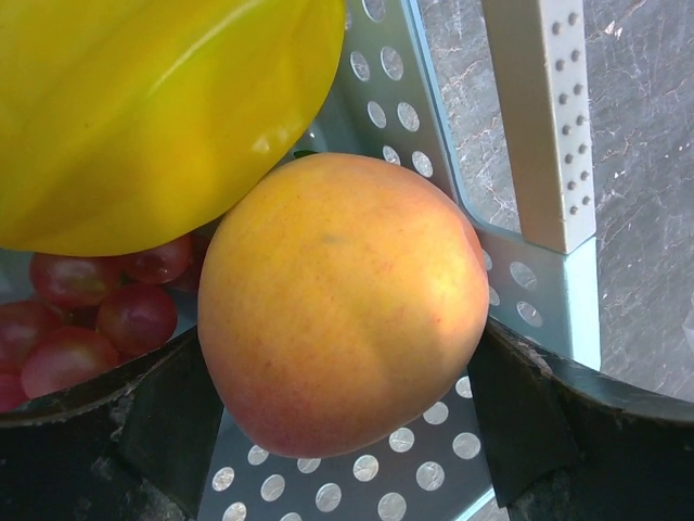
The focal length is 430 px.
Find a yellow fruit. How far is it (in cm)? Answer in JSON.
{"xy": [343, 301], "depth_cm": 8.6}
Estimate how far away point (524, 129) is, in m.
0.084
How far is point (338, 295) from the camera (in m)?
0.086
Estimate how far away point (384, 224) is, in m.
0.090
